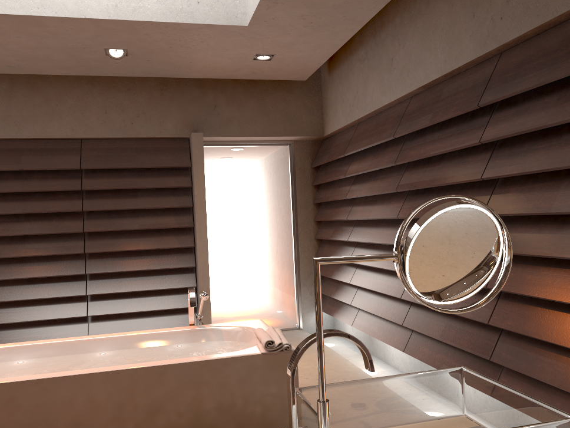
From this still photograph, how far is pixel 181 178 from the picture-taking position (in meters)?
4.95

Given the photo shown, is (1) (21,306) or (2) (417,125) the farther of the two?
(1) (21,306)

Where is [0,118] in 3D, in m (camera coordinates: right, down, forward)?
(-2.50, -0.84, 4.62)

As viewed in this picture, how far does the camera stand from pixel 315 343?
15.9ft

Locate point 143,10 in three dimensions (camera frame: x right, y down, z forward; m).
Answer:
(-0.92, -1.32, 3.41)

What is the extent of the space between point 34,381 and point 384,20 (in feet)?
10.8

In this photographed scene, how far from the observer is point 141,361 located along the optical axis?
2907 millimetres

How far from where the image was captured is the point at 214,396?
256 cm

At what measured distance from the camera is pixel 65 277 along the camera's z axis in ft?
15.5

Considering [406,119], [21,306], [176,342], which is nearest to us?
[176,342]

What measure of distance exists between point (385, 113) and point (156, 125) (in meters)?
2.18

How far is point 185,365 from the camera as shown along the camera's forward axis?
2534 millimetres

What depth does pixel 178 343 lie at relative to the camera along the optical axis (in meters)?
3.29

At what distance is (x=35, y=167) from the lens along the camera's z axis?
4.61 meters

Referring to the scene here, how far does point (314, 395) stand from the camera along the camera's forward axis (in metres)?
1.11

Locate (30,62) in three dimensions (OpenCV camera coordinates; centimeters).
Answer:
(-201, -119, 415)

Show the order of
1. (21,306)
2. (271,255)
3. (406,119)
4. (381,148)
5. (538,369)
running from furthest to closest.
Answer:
(271,255), (21,306), (381,148), (406,119), (538,369)

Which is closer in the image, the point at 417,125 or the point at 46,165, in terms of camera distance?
the point at 417,125

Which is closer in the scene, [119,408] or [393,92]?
[119,408]

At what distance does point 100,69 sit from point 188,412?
3078 millimetres

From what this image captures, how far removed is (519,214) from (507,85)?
2.06ft

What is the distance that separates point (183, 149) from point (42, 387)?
9.84 feet

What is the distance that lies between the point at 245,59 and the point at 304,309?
8.65 ft
